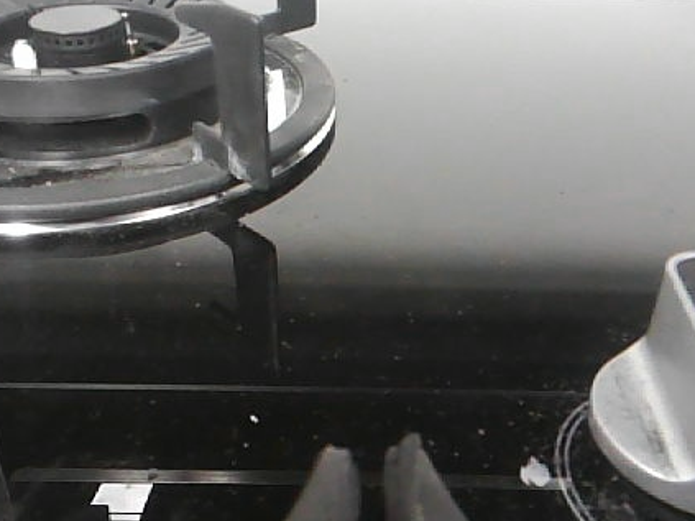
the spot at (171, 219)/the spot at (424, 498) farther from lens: the spot at (171, 219)
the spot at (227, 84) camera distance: 0.236 m
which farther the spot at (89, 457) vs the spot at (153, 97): the spot at (153, 97)
